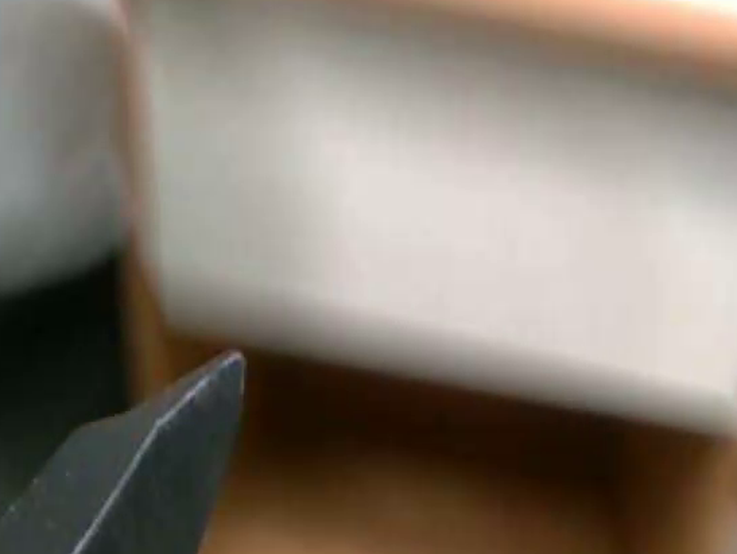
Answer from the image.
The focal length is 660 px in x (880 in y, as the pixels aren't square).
Check whether the distance from the camera to the table at (x=454, y=209) exceeds 0.2 m. Answer yes or no. Answer: Yes
Tell me which of the surface at (x=491, y=437) and the surface at (x=274, y=93) is more distant from the lens. Answer: The surface at (x=491, y=437)
Looking at this photo, what's the depth of the surface at (x=346, y=147)? Answer: 0.361 m
Work out how far the surface at (x=365, y=134) is from the camera's viewpoint. Answer: 0.357 m
What's the z-distance of the surface at (x=171, y=255) from the camera? Answer: 0.400 m
